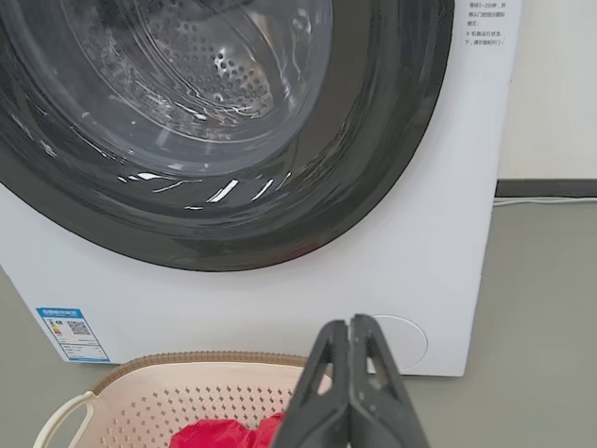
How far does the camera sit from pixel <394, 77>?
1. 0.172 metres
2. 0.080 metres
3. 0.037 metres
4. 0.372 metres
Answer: 4
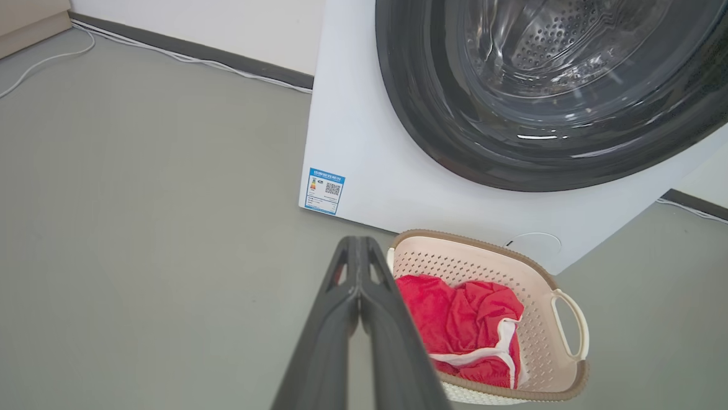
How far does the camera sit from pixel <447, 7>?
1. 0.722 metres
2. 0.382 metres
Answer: 2
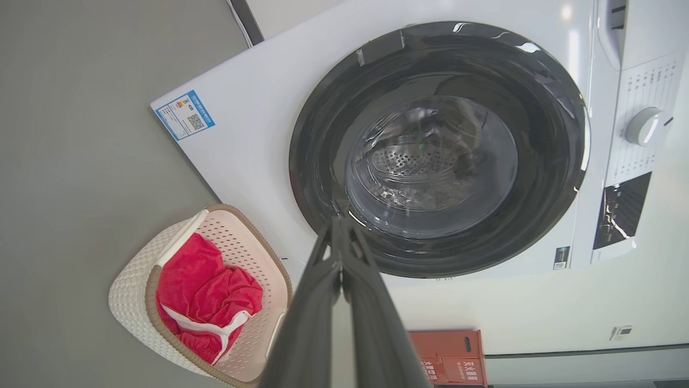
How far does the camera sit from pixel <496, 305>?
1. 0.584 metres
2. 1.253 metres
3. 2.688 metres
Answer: 2
